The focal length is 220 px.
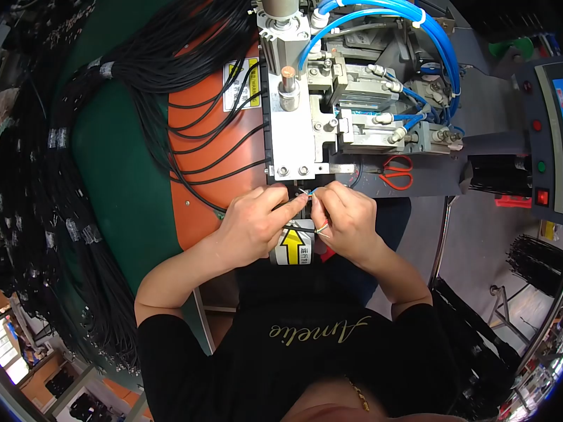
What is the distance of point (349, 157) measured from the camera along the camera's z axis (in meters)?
0.405

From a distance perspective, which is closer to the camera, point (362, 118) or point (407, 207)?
point (362, 118)

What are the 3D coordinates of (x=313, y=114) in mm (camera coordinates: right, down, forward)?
(39, -114, 238)

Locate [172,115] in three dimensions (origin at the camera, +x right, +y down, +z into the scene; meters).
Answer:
(-0.166, -0.148, 0.280)

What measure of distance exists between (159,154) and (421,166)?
0.505 m

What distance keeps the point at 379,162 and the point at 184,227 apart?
1.244 ft

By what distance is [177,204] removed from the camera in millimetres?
307

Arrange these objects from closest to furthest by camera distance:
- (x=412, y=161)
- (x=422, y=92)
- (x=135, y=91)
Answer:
(x=422, y=92), (x=135, y=91), (x=412, y=161)

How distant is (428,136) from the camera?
9.46 inches

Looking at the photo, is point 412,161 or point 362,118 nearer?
point 362,118

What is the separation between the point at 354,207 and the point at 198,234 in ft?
0.741

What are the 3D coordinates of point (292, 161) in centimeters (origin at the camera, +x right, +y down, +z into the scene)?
(1.1, -4.8, 20.9)

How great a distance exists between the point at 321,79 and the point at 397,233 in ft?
1.634

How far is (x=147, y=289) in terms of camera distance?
0.874 ft

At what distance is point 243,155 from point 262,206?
95mm

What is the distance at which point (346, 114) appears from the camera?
0.729 ft

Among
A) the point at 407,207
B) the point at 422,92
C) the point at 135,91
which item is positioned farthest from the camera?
the point at 407,207

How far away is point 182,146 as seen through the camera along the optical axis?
285 millimetres

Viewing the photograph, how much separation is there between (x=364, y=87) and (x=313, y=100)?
0.241ft

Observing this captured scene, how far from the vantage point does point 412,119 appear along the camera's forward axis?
226mm

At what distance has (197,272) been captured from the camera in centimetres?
25.1

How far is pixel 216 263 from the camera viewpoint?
25.0 centimetres
